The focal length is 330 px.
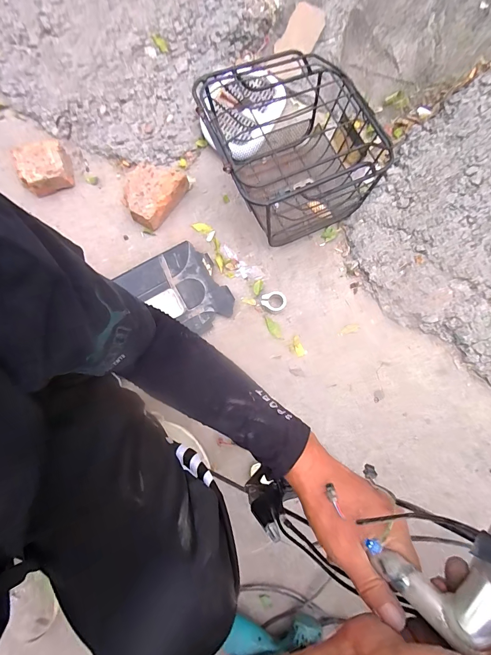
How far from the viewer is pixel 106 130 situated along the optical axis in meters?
0.84

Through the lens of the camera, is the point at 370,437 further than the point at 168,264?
No

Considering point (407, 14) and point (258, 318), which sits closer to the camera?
point (258, 318)

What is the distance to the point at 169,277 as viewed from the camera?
74.2cm

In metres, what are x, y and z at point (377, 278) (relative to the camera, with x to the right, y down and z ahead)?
(0.282, -0.105, 0.710)

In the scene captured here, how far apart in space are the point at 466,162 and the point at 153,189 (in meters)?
0.69

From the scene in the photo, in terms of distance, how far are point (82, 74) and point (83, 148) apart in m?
0.19

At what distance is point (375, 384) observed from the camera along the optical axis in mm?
667

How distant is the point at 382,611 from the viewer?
251 millimetres

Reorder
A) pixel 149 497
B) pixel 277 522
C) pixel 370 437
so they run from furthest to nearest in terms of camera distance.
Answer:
pixel 370 437 > pixel 277 522 > pixel 149 497

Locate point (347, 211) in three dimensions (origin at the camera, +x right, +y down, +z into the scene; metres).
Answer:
(0.231, -0.264, 0.758)

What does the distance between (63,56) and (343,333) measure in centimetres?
98.8

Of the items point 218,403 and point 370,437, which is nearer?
point 218,403

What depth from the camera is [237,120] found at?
0.78 m

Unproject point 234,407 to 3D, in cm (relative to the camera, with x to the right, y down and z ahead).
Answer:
(-1.1, 7.7, 32.4)

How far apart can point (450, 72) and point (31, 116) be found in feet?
3.43

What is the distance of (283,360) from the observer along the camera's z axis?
0.69 m

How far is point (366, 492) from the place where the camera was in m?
0.30

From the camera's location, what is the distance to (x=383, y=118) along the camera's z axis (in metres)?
0.82

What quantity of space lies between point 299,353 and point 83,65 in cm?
91.0

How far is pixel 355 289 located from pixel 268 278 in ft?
0.62

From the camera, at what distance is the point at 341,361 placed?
0.68 metres

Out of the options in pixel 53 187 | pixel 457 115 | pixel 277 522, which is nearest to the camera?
pixel 277 522
